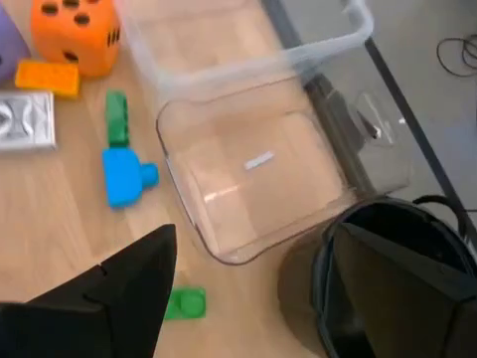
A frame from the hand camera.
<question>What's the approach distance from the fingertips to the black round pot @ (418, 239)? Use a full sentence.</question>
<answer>The fingertips would draw level with the black round pot @ (418, 239) after a forward move of 187 millimeters.</answer>
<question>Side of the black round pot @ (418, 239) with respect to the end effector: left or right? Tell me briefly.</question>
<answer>The black round pot @ (418, 239) lies to the gripper's right.</answer>
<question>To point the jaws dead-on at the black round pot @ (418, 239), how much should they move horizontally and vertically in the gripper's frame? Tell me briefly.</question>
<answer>Go 188 millimeters right and 113 millimeters down.</answer>
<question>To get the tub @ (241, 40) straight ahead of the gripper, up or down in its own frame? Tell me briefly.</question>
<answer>The gripper should go up.</answer>
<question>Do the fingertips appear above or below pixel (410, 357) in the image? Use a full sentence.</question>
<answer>The fingertips appear above pixel (410, 357) in the image.</answer>
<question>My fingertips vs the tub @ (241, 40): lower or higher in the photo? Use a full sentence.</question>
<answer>In the photo, the fingertips appear lower than the tub @ (241, 40).</answer>
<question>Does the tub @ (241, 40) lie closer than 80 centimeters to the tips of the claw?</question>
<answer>yes</answer>
